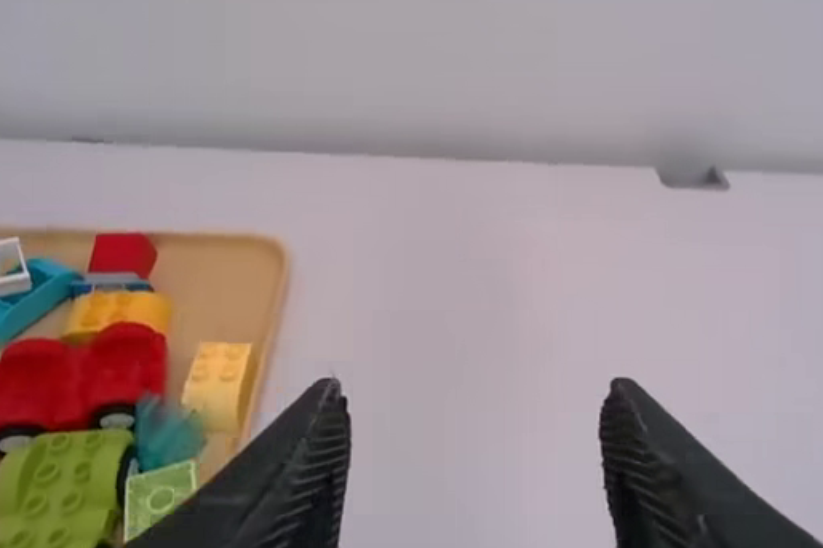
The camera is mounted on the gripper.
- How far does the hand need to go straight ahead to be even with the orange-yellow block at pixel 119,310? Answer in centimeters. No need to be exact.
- 25 cm
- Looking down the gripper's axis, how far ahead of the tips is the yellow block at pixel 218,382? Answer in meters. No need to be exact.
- 0.20 m
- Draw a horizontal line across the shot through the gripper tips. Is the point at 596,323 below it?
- No
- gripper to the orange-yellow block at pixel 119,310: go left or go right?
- Left
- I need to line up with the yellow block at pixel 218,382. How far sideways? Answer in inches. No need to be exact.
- 6 in left
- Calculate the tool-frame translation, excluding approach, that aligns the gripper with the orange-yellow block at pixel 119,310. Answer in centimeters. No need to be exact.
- 22 cm left and 17 cm down
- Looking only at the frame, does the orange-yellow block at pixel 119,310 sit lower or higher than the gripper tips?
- Higher
